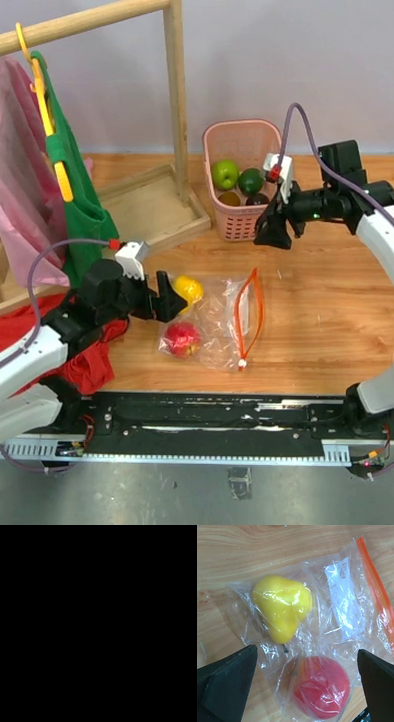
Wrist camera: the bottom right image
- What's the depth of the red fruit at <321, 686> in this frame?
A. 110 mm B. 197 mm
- B. 197 mm
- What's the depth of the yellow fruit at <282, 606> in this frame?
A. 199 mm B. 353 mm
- A. 199 mm
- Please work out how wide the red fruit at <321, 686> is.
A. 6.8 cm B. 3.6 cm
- A. 6.8 cm
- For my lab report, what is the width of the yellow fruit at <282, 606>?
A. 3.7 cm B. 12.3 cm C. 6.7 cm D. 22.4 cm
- C. 6.7 cm
